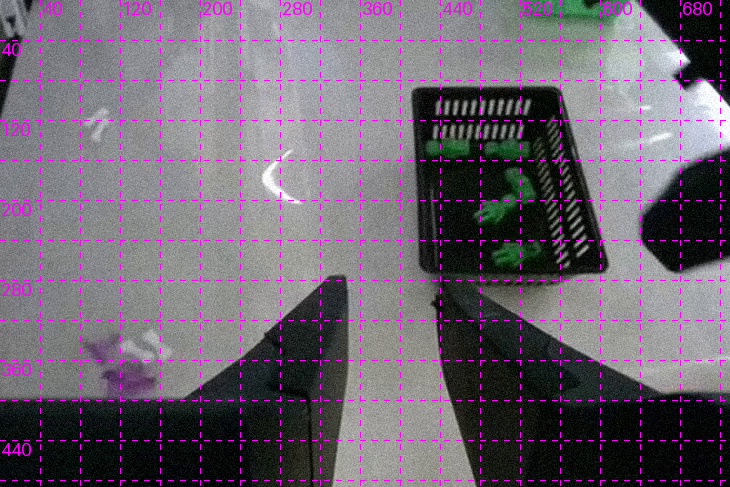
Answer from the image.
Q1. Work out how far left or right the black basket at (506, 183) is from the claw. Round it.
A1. 4 inches right.

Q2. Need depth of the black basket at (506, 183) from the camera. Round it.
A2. Approx. 15 inches.

